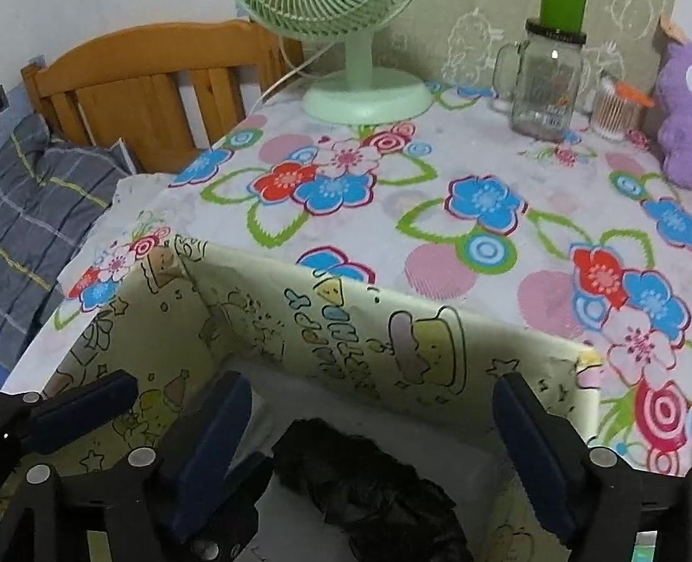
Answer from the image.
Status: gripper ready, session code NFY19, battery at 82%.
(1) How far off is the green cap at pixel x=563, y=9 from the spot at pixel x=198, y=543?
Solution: ~489 mm.
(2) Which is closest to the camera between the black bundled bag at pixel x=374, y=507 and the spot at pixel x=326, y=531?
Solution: The black bundled bag at pixel x=374, y=507.
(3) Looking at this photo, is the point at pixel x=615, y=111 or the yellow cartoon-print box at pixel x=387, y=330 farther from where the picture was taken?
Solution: The point at pixel x=615, y=111.
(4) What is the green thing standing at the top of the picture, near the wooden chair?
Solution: It is a pale green electric fan.
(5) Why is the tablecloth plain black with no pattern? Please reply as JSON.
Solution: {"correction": "The tablecloth is not plain black; it is white with a colourful flower pattern."}
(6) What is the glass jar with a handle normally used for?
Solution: It is normally used for holding drinks.
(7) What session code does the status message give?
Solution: The session code is NFY19.
